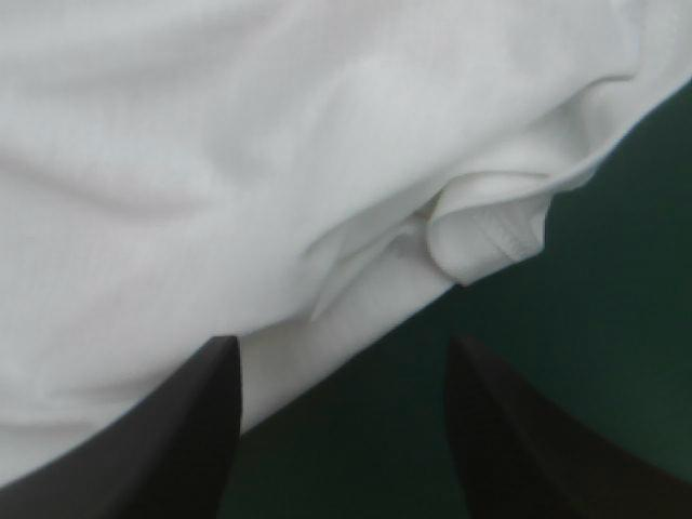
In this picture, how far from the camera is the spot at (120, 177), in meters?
0.155 m
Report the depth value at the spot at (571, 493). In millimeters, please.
63 mm
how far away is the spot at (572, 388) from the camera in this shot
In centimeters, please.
16.5 cm
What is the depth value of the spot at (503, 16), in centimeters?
14.0 cm
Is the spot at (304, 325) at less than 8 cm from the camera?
No
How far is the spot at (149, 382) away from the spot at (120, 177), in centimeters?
6.2 cm
